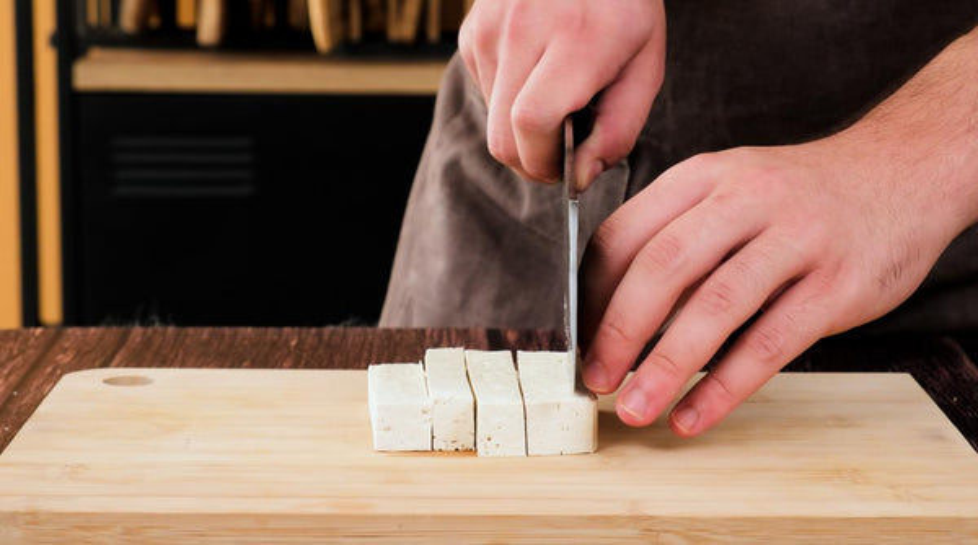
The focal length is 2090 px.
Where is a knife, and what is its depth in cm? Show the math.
Location: (569, 240)
Endpoints: (569, 116), (576, 364)
Apparent size = √((576 − 569)² + (364 − 116)²) = 248 px
Real size ≈ 10.5 cm
Distance = focal length × real size / apparent size = 2090 × 10.5 / 248 = 88.5 cm
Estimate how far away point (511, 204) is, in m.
1.25
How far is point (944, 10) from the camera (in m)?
1.16
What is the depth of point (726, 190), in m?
0.90
